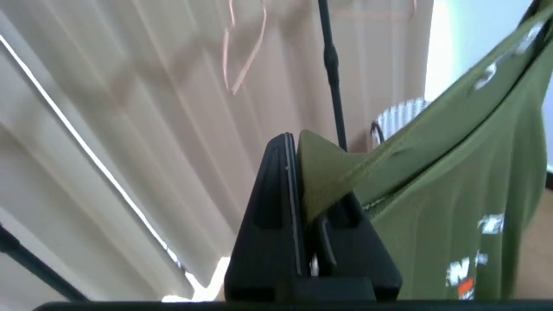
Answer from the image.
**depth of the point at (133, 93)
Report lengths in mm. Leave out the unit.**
713

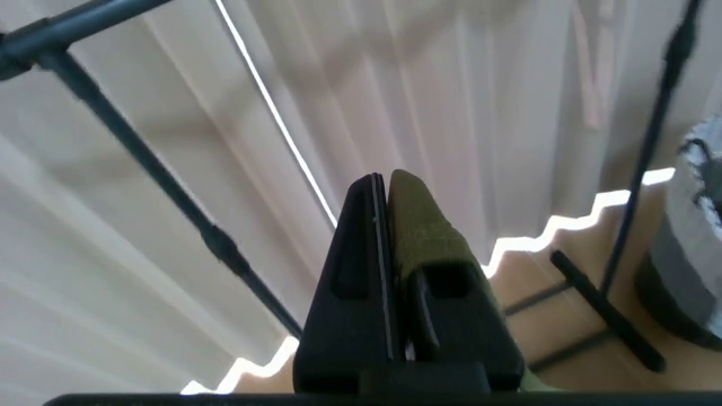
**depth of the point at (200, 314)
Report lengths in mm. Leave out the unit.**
985

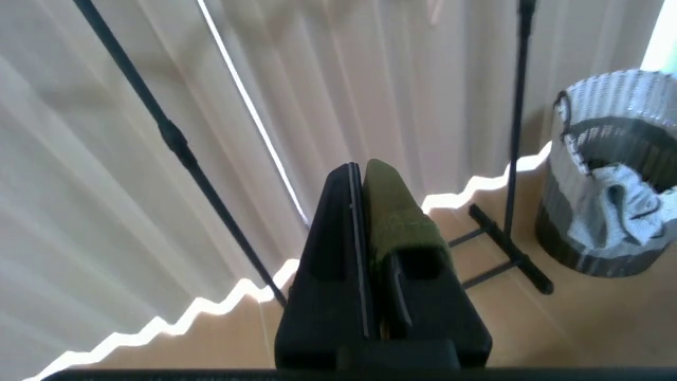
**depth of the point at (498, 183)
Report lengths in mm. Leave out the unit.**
1326

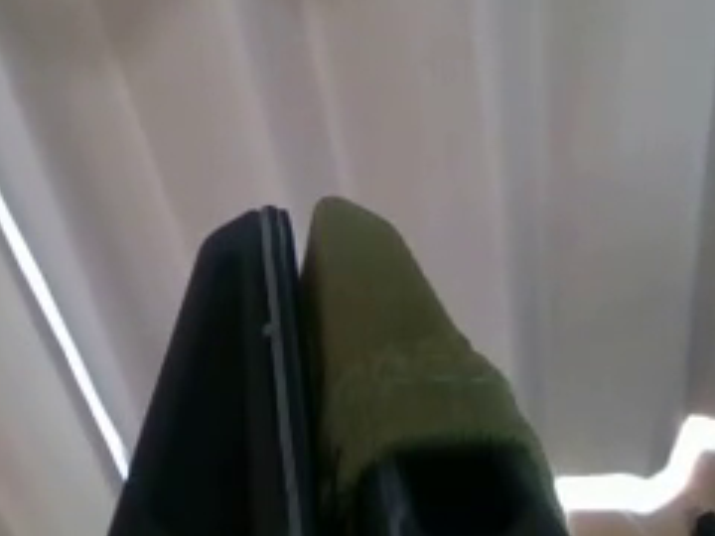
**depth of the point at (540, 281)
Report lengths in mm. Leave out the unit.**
977

